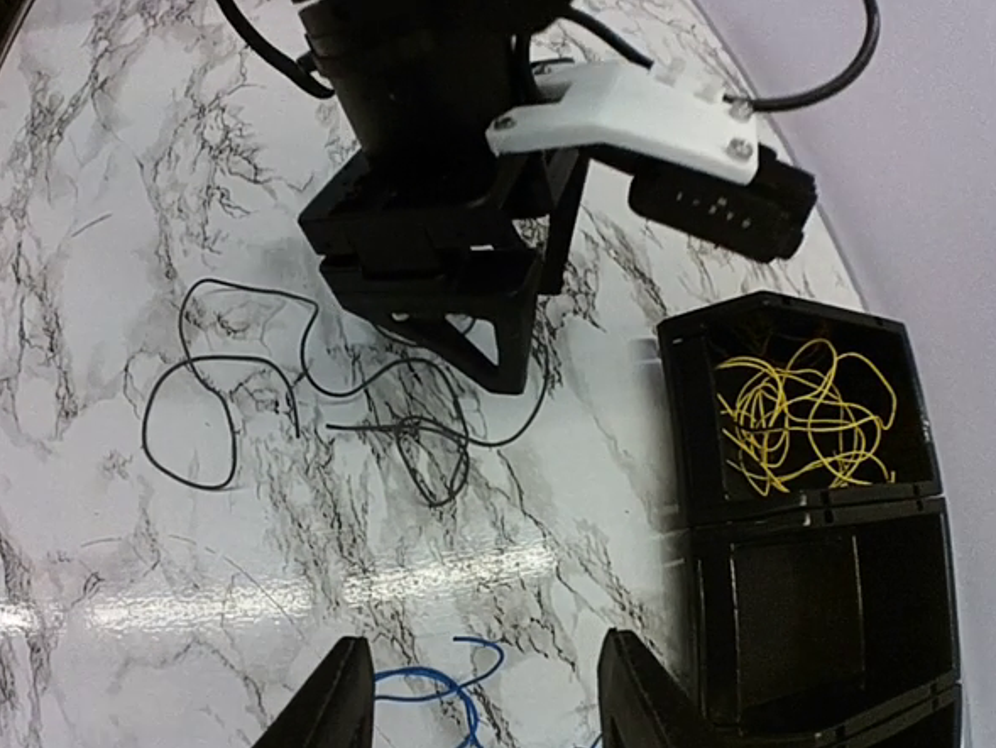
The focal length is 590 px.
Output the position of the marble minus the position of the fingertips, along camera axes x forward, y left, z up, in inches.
5.2, 6.3, -2.6
